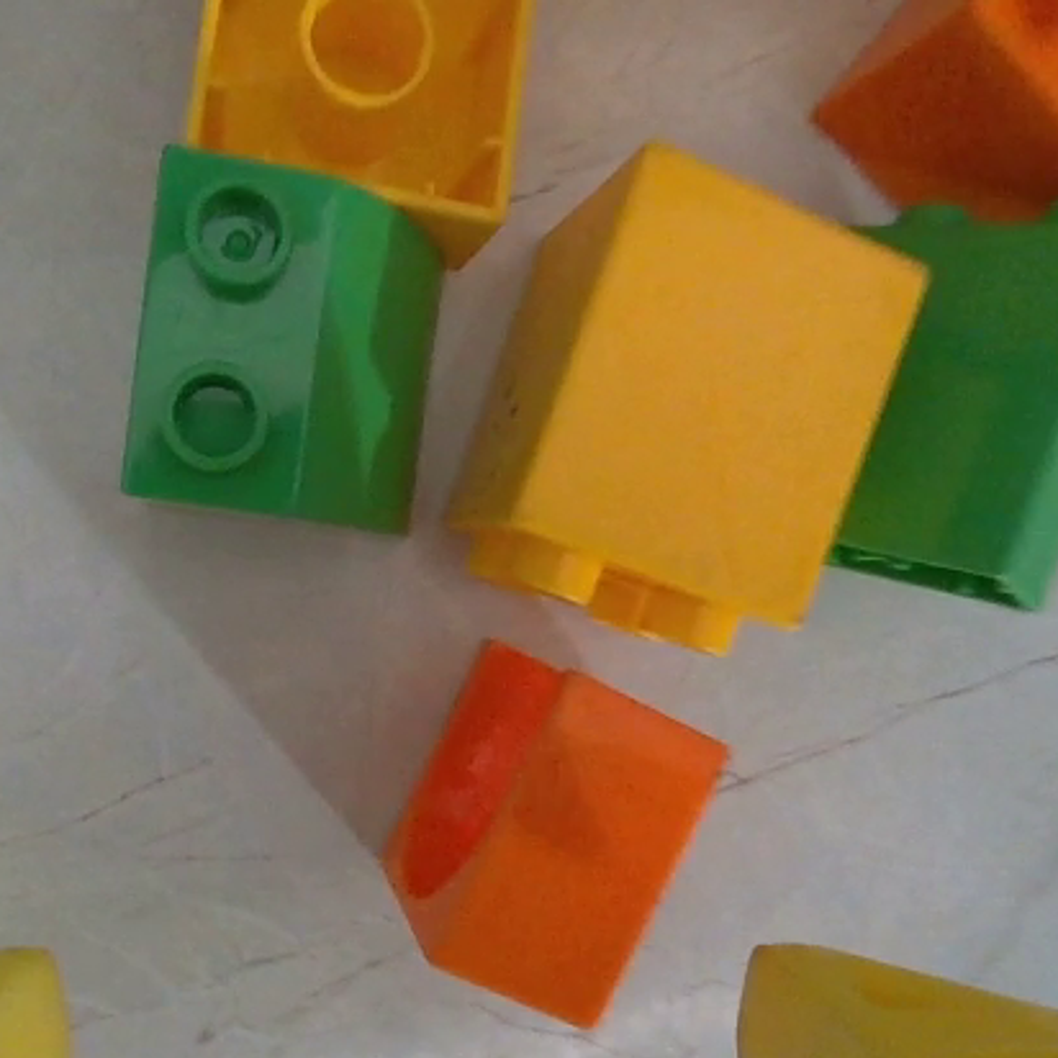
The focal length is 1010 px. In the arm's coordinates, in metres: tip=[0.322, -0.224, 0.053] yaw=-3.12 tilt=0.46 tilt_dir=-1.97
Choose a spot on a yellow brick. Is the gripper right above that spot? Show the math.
Yellow brick: pixel (702, 353)
Where the gripper would land: (347, 893)
Error right in the picture: about 0.029 m
Error up in the picture: about 0.059 m
Picture right, in the arm's axes = (cos(yaw), sin(yaw)) = (cos(-3.12), sin(-3.12)) = (-1.000, -0.022)
Picture up, in the arm's axes = (-sin(yaw), cos(yaw)) = (0.022, -1.000)
Move = error right * picture right + error up * picture up = 0.029 * (-1.000, -0.022) + 0.059 * (0.022, -1.000) = (-0.028, -0.060) m
Target = tip + move = (0.322, -0.224) + (-0.028, -0.060) = (0.294, -0.284) m
Distance to move = sqrt((-0.028)^2 + (-0.060)^2) = 0.066 m
Lined up (within 0.02 m)? 0.066 >= 0.02, so no
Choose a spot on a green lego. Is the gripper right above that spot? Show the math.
Green lego: pixel (291, 283)
Where the gripper would land: (347, 893)
Error right in the picture: about -0.009 m
Error up in the picture: about 0.065 m
Picture right, in the arm's axes = (cos(yaw), sin(yaw)) = (cos(-3.12), sin(-3.12)) = (-1.000, -0.022)
Picture up, in the arm's axes = (-sin(yaw), cos(yaw)) = (0.022, -1.000)
Move = error right * picture right + error up * picture up = -0.009 * (-1.000, -0.022) + 0.065 * (0.022, -1.000) = (0.010, -0.065) m
Target = tip + move = (0.322, -0.224) + (0.010, -0.065) = (0.332, -0.289) m
Distance to move = sqrt(0.010^2 + (-0.065)^2) = 0.066 m
Lined up (within 0.02 m)? 0.066 >= 0.02, so no
